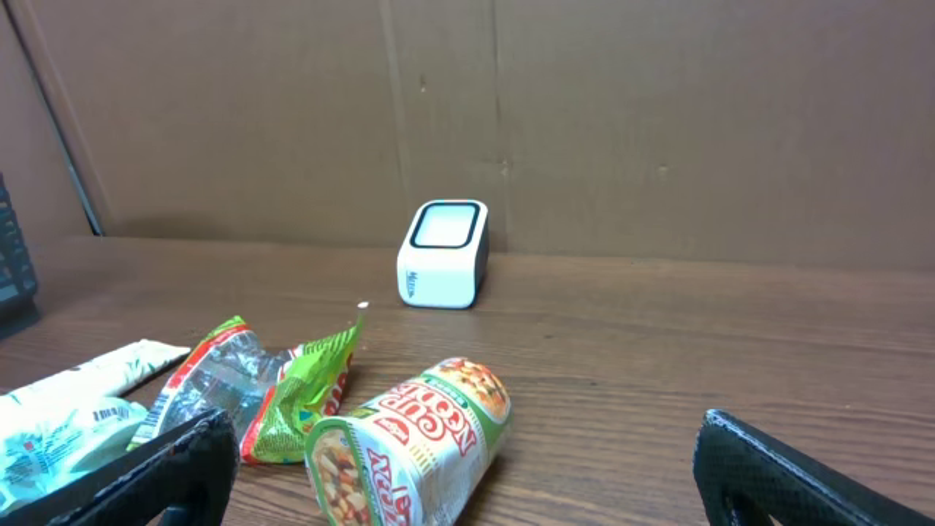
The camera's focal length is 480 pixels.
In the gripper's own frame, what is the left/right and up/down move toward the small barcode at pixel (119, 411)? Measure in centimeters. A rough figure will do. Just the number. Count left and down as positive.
(26, 18)
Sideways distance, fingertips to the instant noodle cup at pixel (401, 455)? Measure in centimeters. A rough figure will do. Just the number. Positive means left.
3
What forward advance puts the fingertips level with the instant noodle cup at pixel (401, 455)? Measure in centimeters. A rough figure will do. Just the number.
10
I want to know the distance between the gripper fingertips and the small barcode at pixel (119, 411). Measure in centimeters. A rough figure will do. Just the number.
38
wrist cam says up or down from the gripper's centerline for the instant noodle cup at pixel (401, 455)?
down
